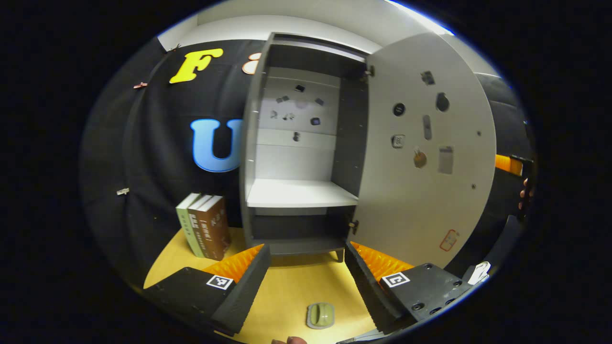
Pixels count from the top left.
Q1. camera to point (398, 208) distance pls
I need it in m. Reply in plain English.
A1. Its depth is about 0.305 m.

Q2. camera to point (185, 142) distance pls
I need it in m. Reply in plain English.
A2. Its depth is about 0.598 m.

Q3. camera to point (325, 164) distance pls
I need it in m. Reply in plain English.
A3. Its depth is about 0.737 m.

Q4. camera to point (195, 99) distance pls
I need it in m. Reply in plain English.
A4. Its depth is about 0.559 m.

